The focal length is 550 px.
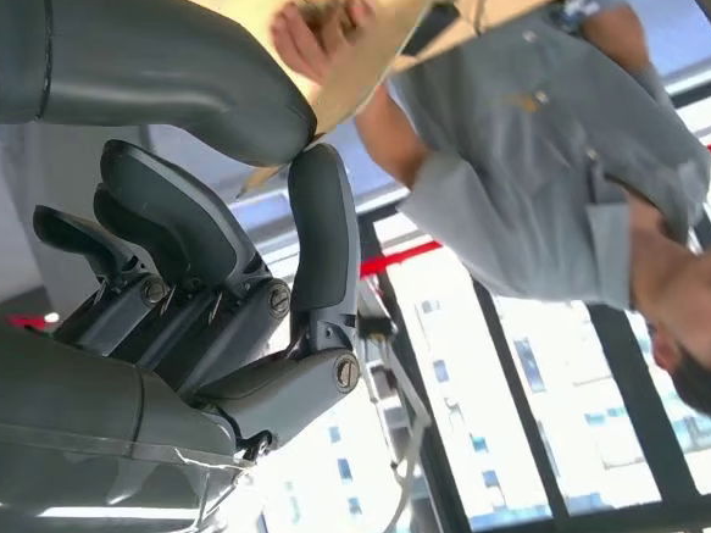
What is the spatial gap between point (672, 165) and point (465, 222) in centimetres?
34.4

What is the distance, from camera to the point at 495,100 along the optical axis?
0.825 meters

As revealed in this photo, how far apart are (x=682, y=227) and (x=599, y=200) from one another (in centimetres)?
14.4

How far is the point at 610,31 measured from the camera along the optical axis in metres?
0.879

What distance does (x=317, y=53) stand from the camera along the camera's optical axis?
1.615 ft

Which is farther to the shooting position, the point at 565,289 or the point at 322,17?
the point at 565,289

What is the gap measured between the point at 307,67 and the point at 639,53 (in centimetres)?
64.1

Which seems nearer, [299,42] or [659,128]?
[299,42]

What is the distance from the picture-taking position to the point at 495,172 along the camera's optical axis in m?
0.788

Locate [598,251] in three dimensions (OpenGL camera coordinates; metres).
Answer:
(0.336, 0.021, -0.791)

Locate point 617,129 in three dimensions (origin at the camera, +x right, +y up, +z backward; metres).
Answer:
(0.392, 0.206, -0.851)

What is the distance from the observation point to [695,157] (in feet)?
2.797

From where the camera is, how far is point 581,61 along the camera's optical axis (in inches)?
34.72

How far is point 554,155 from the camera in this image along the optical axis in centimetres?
81.6

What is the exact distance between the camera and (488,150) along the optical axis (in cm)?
80.1

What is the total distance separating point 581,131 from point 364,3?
469 mm

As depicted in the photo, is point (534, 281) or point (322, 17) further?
point (534, 281)

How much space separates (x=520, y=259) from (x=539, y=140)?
0.193 metres

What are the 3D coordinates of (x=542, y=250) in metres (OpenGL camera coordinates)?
(0.253, 0.022, -0.769)

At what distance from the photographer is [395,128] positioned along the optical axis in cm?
71.4

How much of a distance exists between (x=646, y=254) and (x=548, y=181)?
0.556 feet
